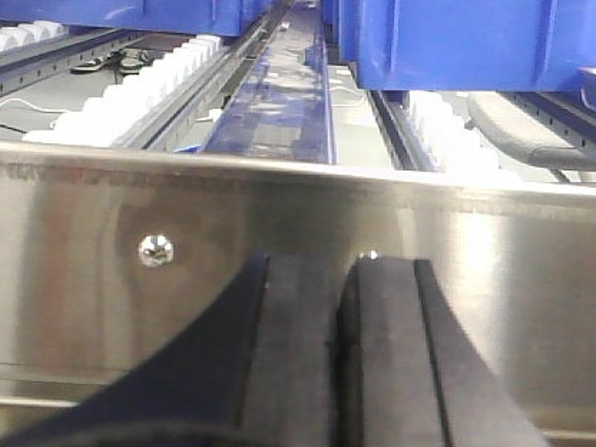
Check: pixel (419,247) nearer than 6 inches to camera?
no
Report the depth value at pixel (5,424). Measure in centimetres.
21.8 centimetres
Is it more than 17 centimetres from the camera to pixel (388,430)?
no
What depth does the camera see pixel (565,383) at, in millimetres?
209 millimetres
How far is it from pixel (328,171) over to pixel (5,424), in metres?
0.121 metres
